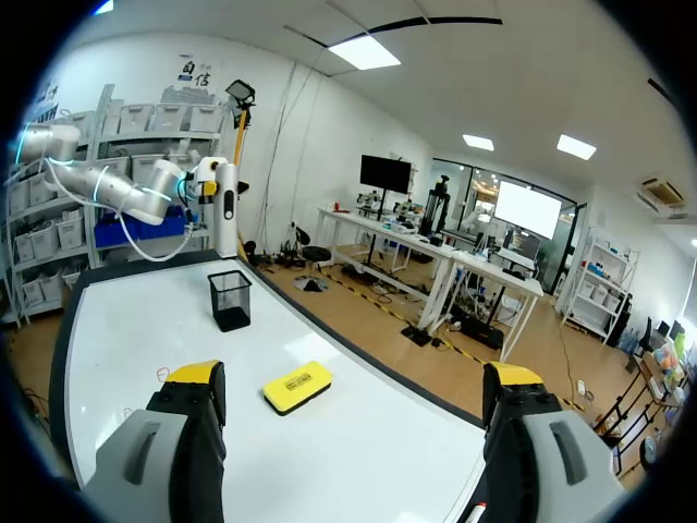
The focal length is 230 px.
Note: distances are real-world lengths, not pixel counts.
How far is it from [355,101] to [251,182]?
214.2 centimetres

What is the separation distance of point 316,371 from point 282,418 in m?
0.099

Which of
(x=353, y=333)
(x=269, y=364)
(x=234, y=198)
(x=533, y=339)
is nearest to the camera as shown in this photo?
(x=269, y=364)

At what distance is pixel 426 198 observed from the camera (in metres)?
5.728

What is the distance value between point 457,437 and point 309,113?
3.320 meters

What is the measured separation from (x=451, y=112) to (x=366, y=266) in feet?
9.462

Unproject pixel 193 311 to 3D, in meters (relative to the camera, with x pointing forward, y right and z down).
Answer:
(0.427, -0.370, 0.101)

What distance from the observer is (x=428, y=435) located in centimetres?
26.7

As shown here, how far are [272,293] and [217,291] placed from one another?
21.9cm

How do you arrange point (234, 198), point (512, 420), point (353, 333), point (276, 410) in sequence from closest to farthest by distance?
point (512, 420) < point (276, 410) < point (234, 198) < point (353, 333)

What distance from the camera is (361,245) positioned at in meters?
4.167

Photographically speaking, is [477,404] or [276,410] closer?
[276,410]

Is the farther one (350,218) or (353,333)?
(350,218)

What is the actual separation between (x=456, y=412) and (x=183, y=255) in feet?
3.042

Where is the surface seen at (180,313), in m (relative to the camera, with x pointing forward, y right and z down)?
(0.402, -0.393, 0.105)

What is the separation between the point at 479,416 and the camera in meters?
1.070

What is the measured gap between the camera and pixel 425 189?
5.546m

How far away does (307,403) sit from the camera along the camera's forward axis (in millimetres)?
300

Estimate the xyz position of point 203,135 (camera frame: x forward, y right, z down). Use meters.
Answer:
(1.265, -1.162, -1.008)

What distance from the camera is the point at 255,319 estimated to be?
1.528ft

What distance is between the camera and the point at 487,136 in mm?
3255

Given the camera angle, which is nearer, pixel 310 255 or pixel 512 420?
pixel 512 420

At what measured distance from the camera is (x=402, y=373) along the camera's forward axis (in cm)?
142.7
